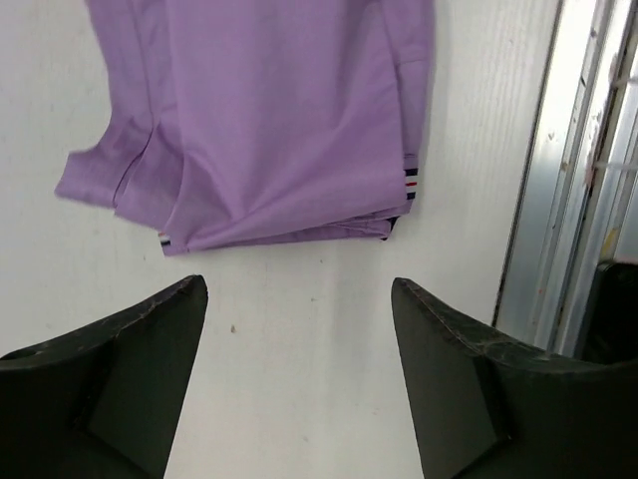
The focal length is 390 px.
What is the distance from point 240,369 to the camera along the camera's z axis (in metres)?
0.35

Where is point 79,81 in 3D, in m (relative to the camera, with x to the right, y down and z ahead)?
(-0.194, -0.135, 0.324)

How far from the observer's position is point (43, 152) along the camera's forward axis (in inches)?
13.61

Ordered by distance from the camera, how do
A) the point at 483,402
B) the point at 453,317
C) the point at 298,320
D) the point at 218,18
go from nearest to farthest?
1. the point at 483,402
2. the point at 453,317
3. the point at 218,18
4. the point at 298,320

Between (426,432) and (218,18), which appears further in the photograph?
(218,18)

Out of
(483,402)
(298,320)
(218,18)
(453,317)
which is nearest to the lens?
(483,402)

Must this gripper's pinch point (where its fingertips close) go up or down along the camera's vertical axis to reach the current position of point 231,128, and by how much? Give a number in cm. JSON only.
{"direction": "up", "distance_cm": 9.2}

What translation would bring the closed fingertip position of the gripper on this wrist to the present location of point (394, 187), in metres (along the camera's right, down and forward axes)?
(0.058, -0.052, 0.099)

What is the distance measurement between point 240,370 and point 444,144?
25.4 centimetres

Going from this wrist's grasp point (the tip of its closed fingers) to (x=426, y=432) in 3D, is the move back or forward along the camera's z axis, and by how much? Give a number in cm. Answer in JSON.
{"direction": "back", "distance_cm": 4.4}

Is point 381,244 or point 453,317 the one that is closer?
point 453,317

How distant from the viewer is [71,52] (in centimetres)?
32.0

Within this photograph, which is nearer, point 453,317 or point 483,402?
point 483,402

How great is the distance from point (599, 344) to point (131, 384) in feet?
1.03

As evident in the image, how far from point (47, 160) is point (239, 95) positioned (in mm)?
214

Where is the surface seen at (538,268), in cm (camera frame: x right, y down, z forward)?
(16.4, 1.8, 28.0)

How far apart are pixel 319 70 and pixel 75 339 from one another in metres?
0.22

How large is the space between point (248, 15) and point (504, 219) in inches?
8.63

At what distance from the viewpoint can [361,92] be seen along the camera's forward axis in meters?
0.26

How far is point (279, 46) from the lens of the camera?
246 millimetres

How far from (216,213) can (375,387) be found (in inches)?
7.65

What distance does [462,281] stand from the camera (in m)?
0.29

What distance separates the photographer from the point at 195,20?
0.25 m

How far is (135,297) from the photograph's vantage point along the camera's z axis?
35.9cm

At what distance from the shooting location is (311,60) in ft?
0.82

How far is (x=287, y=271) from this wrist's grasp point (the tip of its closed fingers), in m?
0.17

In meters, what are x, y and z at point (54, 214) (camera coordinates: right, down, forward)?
(-0.237, -0.027, 0.358)
